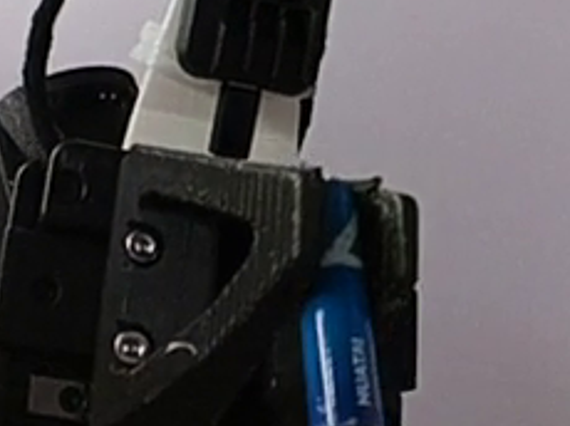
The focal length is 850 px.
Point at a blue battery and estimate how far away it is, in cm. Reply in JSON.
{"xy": [338, 328], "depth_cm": 12.3}
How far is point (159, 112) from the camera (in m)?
0.220
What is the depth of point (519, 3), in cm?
70.5
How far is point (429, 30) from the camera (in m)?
0.695
